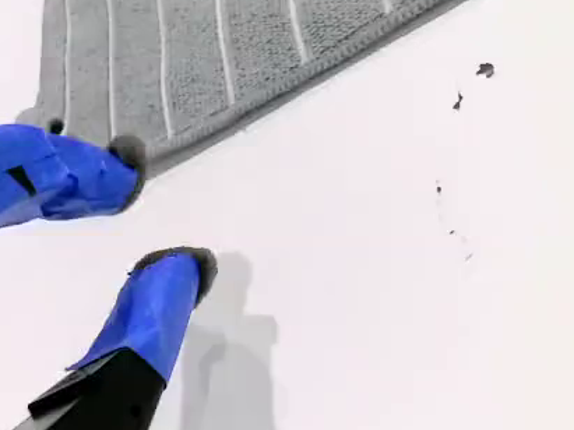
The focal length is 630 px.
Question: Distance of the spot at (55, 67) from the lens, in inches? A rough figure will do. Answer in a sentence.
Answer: The distance between the lens and the spot at (55, 67) is 10 inches.

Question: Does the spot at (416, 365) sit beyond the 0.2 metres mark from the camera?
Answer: No.

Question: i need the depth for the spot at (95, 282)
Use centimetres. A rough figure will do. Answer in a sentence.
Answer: The spot at (95, 282) is at a depth of 19 centimetres.

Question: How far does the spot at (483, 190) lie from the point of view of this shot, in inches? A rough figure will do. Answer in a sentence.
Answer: The camera sees the spot at (483, 190) at a depth of 5 inches.

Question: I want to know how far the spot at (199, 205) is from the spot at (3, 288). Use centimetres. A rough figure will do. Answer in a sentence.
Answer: Between the spot at (199, 205) and the spot at (3, 288), the distance is 9 centimetres.

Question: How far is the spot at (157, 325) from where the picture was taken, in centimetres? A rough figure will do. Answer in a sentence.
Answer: The range from the camera to the spot at (157, 325) is 11 centimetres.

